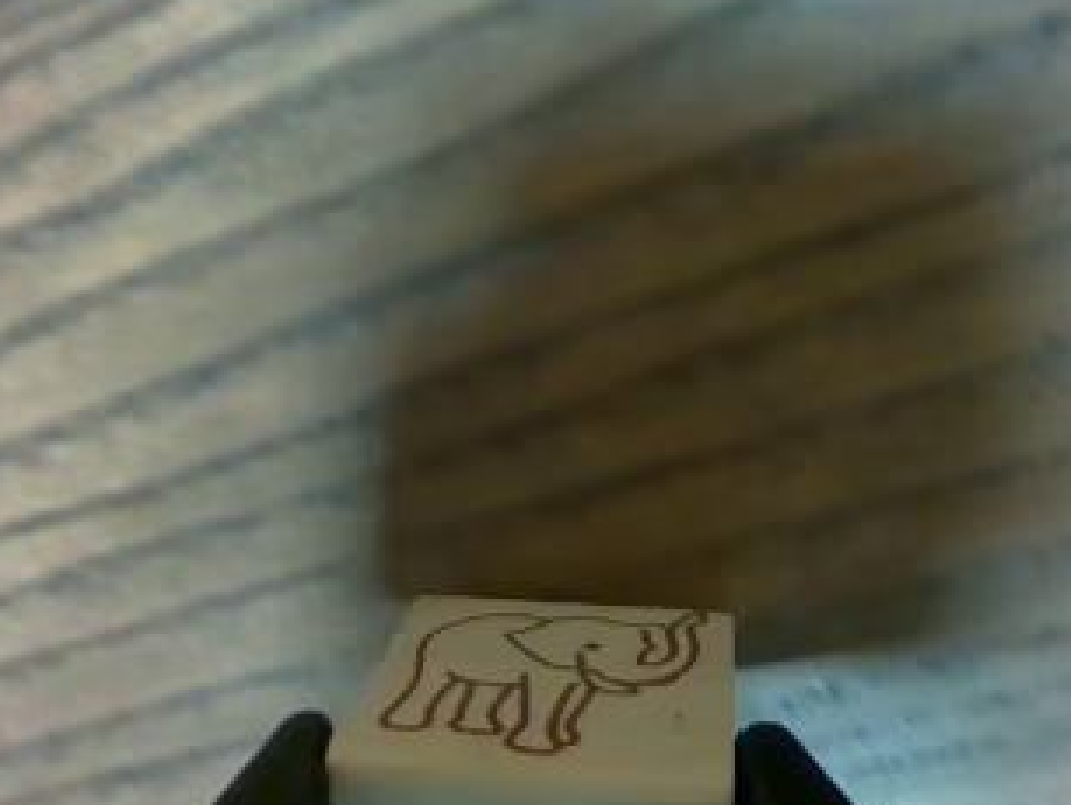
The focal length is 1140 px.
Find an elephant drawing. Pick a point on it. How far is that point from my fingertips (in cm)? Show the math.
Where the fingertips would meet: pixel (568, 779), depth ≈ 9.5 cm
Elephant drawing: pixel (516, 670), depth ≈ 9.7 cm
Forward = object depth − fingertip depth = 9.7 − 9.5 = 0.2 cm
Right of the fingertips ≈ -0.4 cm
Down from the fingertips ≈ -0.9 cm
Straight-line distance = √(forward² + right² + down²) = √(0.2² + (-0.4)² + (-0.9)²) = 1.0 cm
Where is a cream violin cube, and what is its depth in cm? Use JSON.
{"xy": [530, 757], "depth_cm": 8.3}
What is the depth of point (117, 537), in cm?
11.7
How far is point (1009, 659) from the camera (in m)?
0.10
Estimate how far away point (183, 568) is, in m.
0.12
